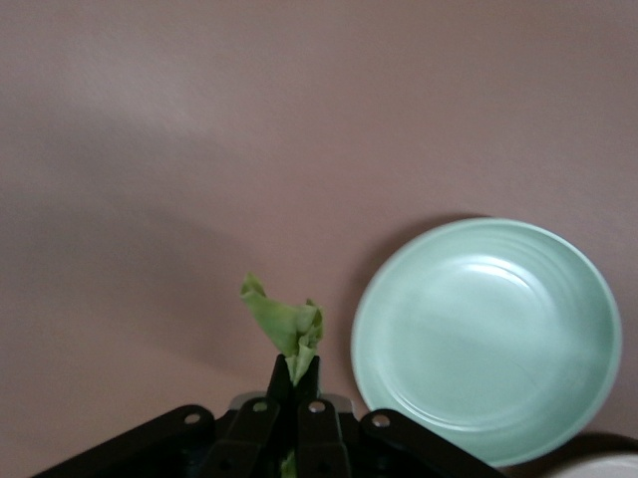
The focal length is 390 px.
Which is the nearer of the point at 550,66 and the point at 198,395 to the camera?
the point at 550,66

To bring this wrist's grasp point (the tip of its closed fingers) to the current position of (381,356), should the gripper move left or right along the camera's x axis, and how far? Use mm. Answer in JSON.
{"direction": "right", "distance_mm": 58}

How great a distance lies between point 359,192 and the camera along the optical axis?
0.996ft

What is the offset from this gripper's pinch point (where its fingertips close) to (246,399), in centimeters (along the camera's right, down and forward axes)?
(-1.5, -0.9, -3.5)

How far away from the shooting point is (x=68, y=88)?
300 mm

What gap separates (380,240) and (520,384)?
0.166m

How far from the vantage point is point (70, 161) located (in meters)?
0.309

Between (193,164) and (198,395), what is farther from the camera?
(198,395)

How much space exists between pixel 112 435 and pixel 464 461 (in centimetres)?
35.8

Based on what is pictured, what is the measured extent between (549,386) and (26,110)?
474mm

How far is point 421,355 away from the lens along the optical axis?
1.032ft

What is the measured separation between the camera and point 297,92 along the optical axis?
0.294 metres

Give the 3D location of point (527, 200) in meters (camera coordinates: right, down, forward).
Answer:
(0.160, -0.033, 0.299)

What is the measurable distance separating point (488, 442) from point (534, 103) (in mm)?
270

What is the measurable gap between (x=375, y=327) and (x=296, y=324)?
0.600ft

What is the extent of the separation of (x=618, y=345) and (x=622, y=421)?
0.090 m

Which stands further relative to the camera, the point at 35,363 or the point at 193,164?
the point at 35,363

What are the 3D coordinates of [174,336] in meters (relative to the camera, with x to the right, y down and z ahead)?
(-0.126, 0.079, 0.329)

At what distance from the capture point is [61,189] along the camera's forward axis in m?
0.313

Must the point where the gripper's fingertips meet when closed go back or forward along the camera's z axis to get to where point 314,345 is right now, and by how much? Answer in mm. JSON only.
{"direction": "back", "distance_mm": 31}

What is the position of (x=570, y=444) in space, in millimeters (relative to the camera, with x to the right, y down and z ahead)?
(213, 173, 328)

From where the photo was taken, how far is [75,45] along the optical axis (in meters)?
0.295

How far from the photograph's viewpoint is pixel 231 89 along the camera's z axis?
0.295m

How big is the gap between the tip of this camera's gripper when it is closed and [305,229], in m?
0.163

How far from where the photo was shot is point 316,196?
305 millimetres
